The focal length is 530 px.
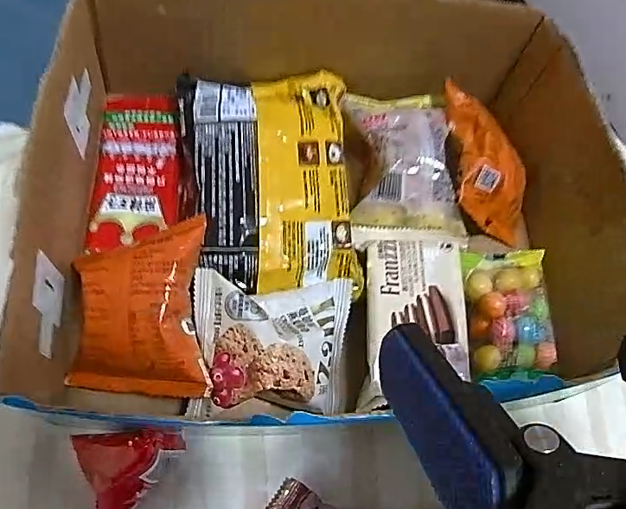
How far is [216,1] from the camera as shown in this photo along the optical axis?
0.993 ft

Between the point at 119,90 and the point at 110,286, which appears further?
the point at 119,90

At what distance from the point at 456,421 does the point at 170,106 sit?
32.3cm

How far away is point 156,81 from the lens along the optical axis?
1.168 feet

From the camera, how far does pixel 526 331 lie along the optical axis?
321mm

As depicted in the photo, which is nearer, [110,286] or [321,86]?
[110,286]

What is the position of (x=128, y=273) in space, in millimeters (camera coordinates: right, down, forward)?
(-94, 11, 262)

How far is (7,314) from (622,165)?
349 mm

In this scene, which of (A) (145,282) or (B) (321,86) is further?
(B) (321,86)

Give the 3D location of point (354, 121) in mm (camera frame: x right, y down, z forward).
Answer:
(30, -90, 359)

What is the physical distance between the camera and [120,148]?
33.6 cm

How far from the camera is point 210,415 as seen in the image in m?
0.267

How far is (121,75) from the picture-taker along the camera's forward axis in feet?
1.135

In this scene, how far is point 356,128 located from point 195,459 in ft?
0.767

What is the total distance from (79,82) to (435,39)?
0.811 ft

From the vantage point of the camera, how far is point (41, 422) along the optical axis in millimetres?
266

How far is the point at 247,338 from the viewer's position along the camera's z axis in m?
0.272

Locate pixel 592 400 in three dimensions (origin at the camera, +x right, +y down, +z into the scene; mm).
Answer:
(208, 109, 339)

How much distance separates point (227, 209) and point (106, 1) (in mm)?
152

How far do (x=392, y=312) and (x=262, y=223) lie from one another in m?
0.093

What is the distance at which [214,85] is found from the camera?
34.8cm
